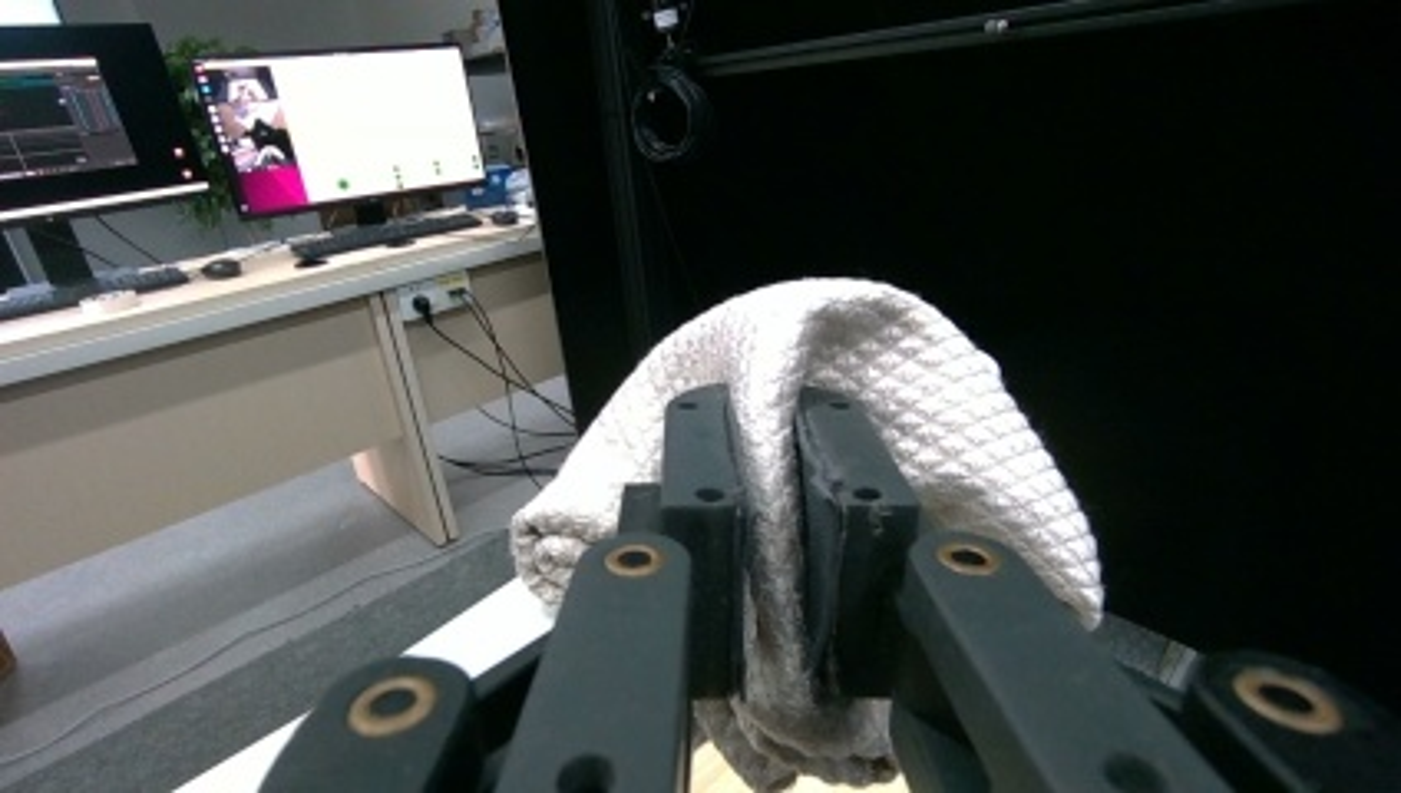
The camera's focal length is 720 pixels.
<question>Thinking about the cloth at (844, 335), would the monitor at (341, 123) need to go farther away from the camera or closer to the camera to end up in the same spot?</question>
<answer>Closer.</answer>
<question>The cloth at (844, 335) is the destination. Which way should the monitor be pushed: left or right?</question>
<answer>Right.</answer>
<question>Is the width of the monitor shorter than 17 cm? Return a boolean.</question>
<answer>False</answer>
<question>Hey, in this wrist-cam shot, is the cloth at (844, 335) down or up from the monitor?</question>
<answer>Down.</answer>
